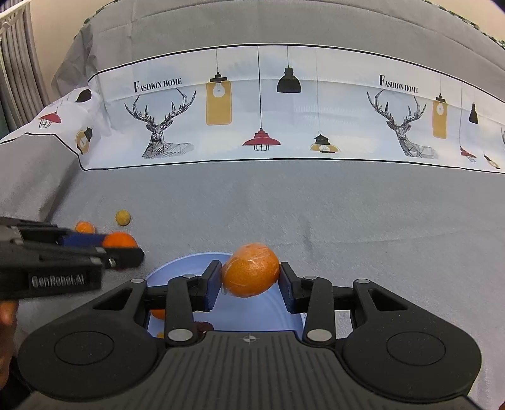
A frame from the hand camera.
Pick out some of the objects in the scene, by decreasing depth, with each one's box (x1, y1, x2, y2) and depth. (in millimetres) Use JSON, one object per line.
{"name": "small yellow-green fruit", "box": [115, 209, 131, 226], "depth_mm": 351}
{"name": "blue plate", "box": [146, 253, 303, 337], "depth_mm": 248}

